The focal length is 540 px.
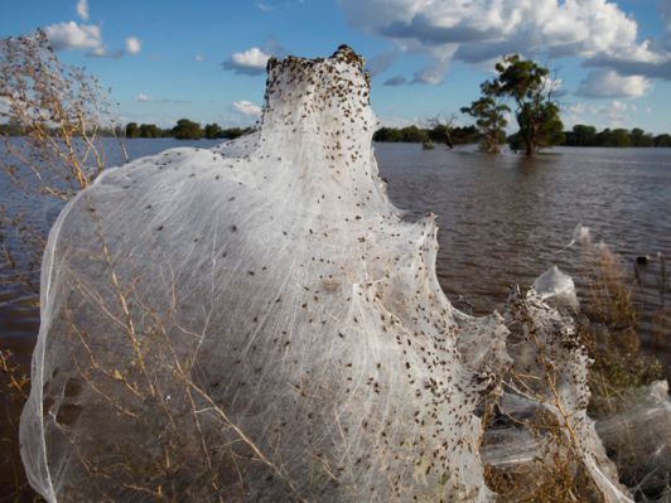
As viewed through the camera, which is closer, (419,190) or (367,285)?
(367,285)

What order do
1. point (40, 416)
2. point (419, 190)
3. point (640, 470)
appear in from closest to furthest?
1. point (40, 416)
2. point (640, 470)
3. point (419, 190)

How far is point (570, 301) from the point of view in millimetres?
7754

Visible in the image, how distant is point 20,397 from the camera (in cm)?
493

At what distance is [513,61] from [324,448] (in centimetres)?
5542

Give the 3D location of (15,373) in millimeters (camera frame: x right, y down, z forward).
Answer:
(-3247, 1242, 5481)

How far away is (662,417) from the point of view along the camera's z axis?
4337mm

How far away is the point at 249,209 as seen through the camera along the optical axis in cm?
315

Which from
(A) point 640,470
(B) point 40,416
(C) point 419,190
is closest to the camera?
(B) point 40,416

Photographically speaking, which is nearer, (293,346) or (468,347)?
(293,346)

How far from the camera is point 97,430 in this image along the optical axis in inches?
118

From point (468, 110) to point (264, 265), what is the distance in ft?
212

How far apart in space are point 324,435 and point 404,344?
0.70m

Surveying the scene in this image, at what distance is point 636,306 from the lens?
25.7ft

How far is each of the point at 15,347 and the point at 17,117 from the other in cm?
363

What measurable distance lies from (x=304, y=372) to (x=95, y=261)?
51.3 inches

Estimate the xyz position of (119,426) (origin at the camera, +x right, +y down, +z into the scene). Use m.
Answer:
(-1.21, 0.98, 3.03)

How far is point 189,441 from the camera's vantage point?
9.63ft

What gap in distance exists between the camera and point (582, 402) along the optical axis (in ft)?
12.1

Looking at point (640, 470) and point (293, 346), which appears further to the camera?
point (640, 470)

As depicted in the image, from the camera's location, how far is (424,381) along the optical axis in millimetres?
3032

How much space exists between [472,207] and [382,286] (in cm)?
1442

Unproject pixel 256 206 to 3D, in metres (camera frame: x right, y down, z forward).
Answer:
(-0.47, -0.27, 3.19)
